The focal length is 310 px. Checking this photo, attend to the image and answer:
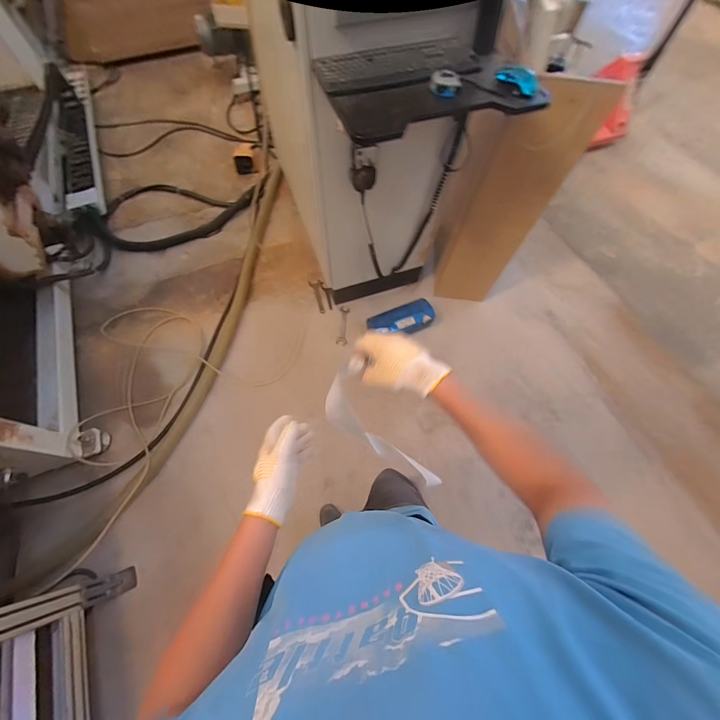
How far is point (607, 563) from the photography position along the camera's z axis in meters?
0.256

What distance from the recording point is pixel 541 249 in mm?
2098

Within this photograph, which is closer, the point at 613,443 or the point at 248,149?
the point at 613,443

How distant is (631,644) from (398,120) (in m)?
0.949

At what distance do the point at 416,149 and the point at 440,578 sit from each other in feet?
4.077

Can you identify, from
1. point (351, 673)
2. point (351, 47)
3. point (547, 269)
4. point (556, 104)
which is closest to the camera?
point (351, 673)

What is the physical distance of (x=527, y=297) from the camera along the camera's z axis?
1.812 metres

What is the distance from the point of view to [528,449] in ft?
5.566

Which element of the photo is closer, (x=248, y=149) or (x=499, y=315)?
(x=499, y=315)

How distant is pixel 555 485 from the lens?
5.484ft

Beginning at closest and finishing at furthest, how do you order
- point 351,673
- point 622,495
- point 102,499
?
point 351,673, point 102,499, point 622,495

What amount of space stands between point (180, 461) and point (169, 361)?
538 mm

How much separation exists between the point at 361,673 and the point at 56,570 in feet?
5.758

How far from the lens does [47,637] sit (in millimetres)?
972

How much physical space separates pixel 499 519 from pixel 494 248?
4.039ft

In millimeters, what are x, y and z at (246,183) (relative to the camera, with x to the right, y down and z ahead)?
(-765, -1186, 2111)

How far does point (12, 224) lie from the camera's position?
46.88 inches

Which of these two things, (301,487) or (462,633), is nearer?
(462,633)

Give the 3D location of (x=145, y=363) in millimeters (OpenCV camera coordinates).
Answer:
(-1119, 18, 1637)

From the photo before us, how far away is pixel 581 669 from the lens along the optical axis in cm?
18.3

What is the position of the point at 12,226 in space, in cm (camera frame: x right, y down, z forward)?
(-131.1, -50.6, 118.8)

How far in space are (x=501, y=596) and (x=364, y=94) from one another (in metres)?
1.011

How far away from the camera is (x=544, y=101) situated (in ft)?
2.605
